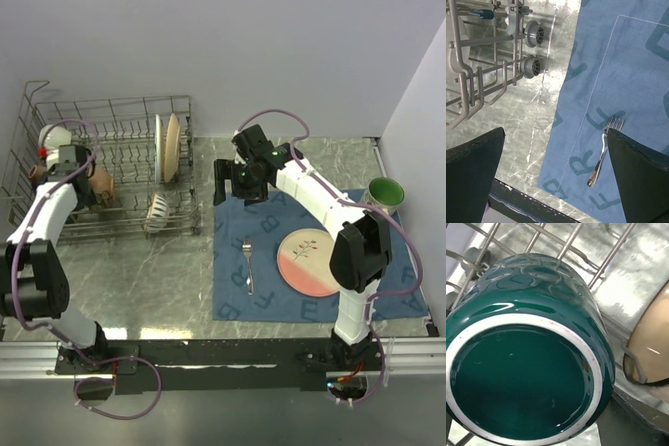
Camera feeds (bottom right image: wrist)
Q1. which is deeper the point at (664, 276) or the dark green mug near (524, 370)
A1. The point at (664, 276) is the farther one.

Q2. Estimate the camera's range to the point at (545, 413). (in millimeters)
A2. The depth is 109 mm.

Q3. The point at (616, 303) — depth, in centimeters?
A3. Roughly 25.3 cm from the viewpoint.

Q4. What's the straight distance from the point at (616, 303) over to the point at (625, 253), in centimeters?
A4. Just about 4.7 cm.

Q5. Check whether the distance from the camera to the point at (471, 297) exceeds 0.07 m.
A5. Yep.

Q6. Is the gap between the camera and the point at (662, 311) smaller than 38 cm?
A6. Yep.

